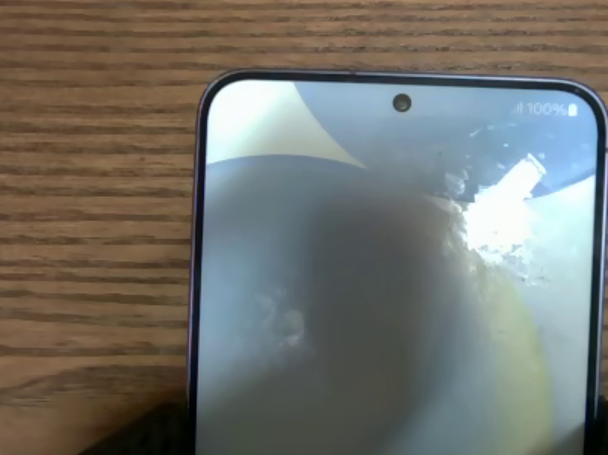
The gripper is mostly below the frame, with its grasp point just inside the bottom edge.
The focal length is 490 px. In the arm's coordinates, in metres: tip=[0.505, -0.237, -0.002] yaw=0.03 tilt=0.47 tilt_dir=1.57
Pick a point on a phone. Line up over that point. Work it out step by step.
Phone: pixel (398, 289)
Spot straight below the gripper: (371, 433)
Error right in the picture: about 0.005 m
Error up in the picture: about 0.029 m
Picture right, in the arm's axes = (cos(yaw), sin(yaw)) = (cos(0.03), sin(0.03)) = (1.000, 0.030)
Picture up, in the arm's axes = (-sin(yaw), cos(yaw)) = (-0.030, 1.000)
Move = error right * picture right + error up * picture up = 0.005 * (1.000, 0.030) + 0.029 * (-0.030, 1.000) = (0.004, 0.029) m
New position = tip + move = (0.505, -0.237) + (0.004, 0.029) = (0.509, -0.208) m
Length of the move = sqrt(0.004^2 + 0.029^2) = 0.029 m
Lined up already (within 0.02 m)? 0.029 >= 0.02, so no
